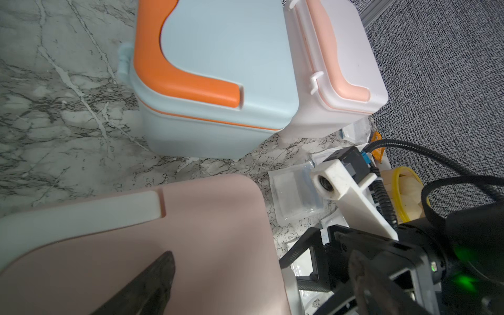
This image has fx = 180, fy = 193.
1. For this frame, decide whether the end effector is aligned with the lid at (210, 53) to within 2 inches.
no
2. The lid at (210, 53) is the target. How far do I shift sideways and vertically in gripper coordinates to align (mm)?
left by 38 millimetres / up by 97 millimetres
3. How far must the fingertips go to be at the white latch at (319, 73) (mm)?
about 239 millimetres
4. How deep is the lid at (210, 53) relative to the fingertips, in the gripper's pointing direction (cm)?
about 10.3 centimetres
